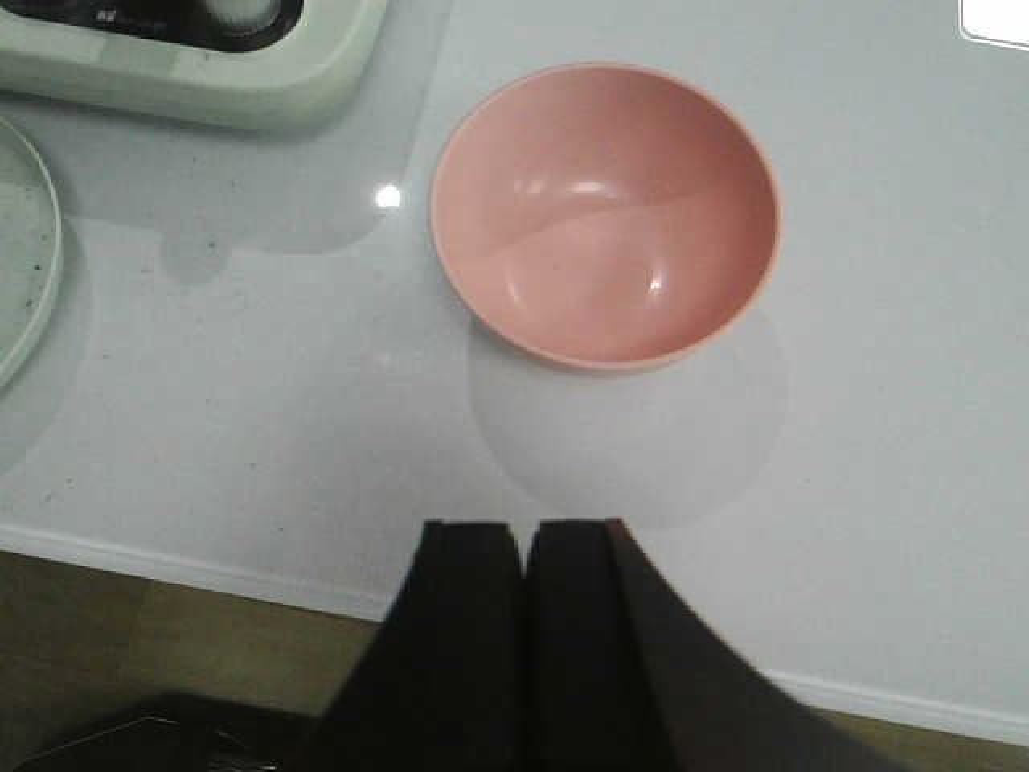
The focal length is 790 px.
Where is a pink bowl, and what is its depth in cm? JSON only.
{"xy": [605, 209], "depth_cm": 35.9}
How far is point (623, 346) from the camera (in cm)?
33.0
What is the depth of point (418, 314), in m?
0.353
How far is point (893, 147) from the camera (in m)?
0.386
